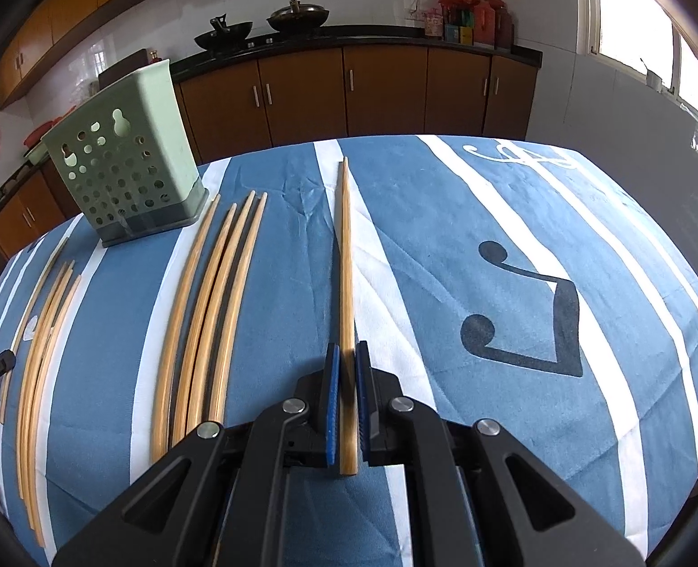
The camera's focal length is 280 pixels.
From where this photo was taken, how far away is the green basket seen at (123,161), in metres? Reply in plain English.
0.149 metres from the camera.

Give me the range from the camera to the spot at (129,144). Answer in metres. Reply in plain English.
0.140 metres from the camera.

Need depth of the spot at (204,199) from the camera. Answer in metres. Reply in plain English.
The spot at (204,199) sits about 0.230 metres away.

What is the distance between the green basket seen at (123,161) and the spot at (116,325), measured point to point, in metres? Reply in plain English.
About 0.127 metres.

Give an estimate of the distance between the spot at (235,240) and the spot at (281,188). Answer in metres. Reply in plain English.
Roughly 0.077 metres in a straight line.

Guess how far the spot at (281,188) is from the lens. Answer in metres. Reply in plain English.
About 0.235 metres from the camera.

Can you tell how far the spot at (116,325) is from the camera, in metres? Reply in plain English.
Estimated at 0.145 metres.

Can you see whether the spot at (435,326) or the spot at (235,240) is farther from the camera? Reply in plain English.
The spot at (235,240), by depth.

